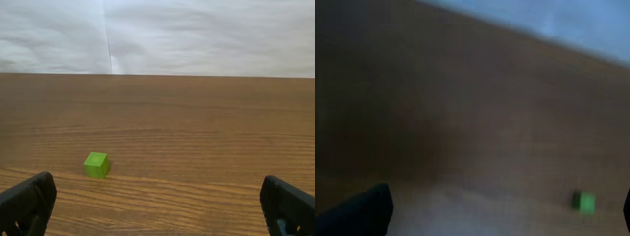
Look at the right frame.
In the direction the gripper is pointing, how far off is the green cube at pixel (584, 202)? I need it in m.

approximately 0.242 m

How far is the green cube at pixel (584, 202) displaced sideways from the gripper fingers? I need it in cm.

right by 12.2 cm

